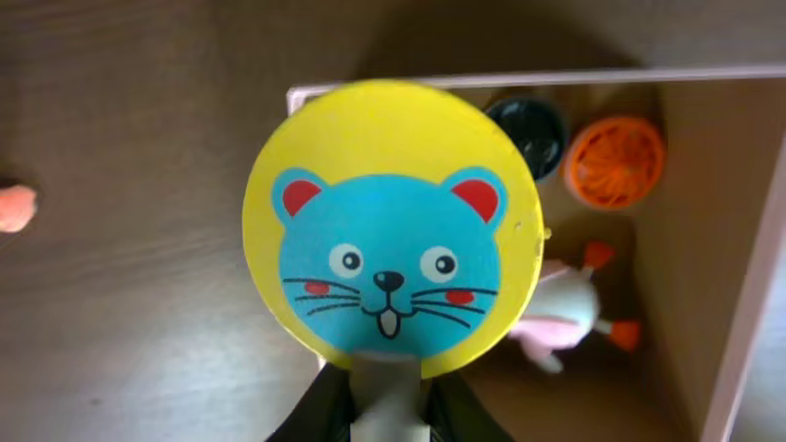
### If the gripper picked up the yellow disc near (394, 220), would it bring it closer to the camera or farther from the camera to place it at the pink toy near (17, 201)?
farther

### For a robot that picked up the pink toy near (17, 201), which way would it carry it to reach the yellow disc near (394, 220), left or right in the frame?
right

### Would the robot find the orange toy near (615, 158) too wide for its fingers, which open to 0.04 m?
yes

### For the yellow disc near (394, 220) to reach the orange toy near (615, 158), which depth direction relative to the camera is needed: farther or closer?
farther

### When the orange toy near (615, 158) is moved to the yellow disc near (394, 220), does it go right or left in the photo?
left

